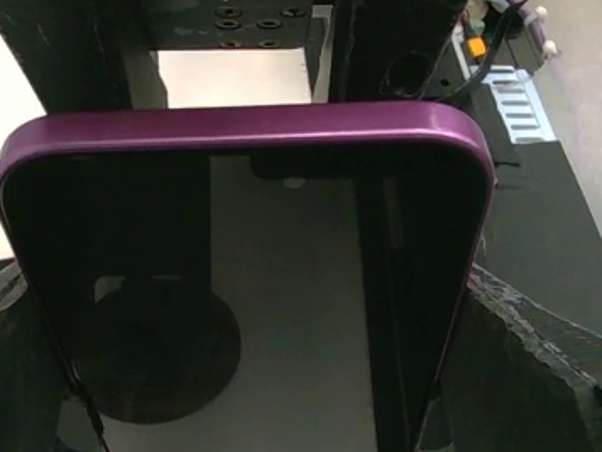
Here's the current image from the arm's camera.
* **further back: point <225, 21> or point <2, 126>:** point <2, 126>
* **point <247, 85> depth (cm):** 48.7
* **sensor-to-point <362, 273> distance (cm):** 12.1
* **point <362, 273> / point <2, 126> distance (cm):** 39.6
* **point <21, 319> camera distance (cm):** 11.2
* **camera range to point <391, 151> (cm):** 10.3
* **range point <21, 319> to point <247, 85> (cm):** 39.0
* **point <16, 214> depth (cm):** 10.8
